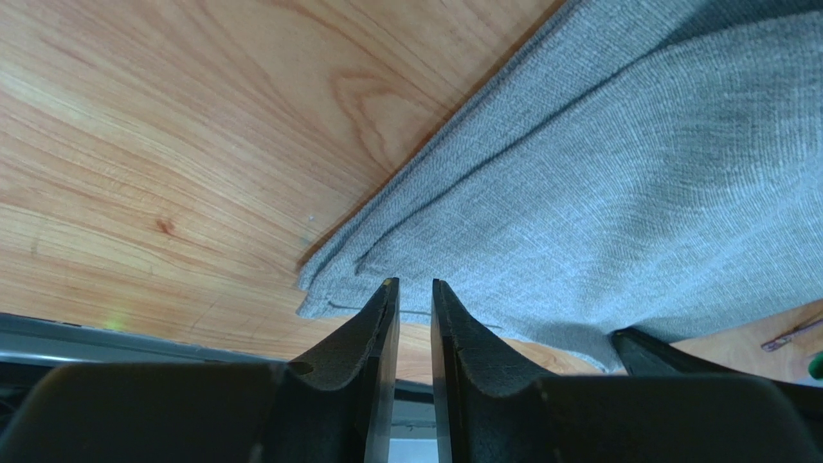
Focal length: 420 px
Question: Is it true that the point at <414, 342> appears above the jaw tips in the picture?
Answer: no

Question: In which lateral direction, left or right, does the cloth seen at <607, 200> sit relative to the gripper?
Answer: right

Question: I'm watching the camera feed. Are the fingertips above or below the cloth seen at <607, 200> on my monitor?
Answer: below

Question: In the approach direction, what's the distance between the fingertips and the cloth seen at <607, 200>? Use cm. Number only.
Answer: 3.0

